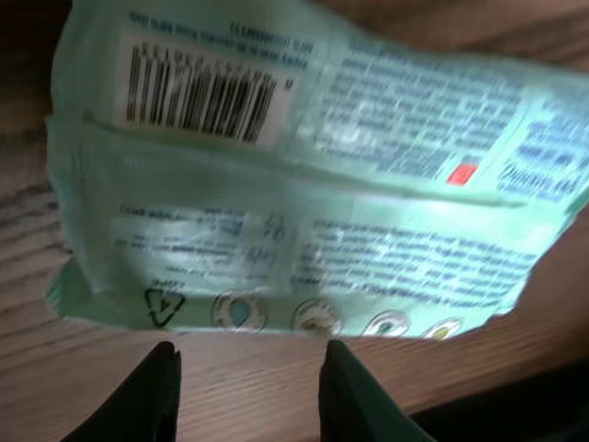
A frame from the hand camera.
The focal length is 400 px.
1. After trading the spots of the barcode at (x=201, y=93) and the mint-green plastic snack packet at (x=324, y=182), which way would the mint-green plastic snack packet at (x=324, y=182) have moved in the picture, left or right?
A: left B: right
A: left
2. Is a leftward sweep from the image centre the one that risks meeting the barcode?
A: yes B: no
A: yes
